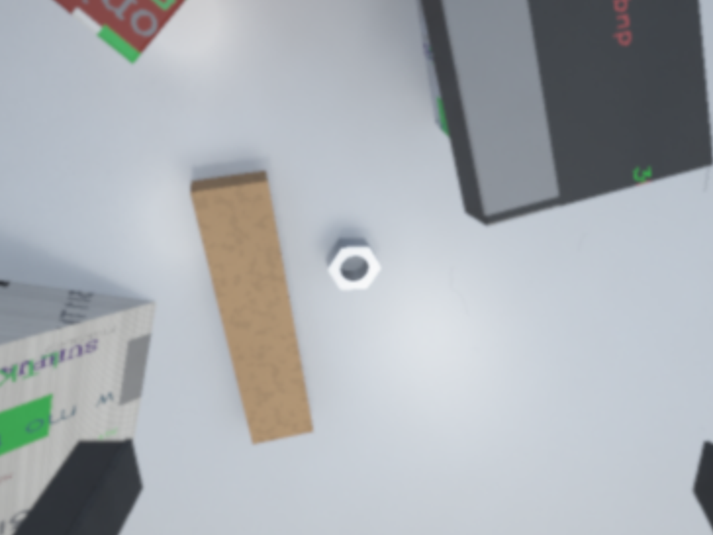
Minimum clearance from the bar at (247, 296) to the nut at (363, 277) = 0.5 inches
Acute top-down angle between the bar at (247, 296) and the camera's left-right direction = 84 degrees
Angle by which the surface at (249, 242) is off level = 0 degrees
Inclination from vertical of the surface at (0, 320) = 0 degrees
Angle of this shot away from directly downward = 30 degrees
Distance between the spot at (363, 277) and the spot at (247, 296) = 1.3 inches
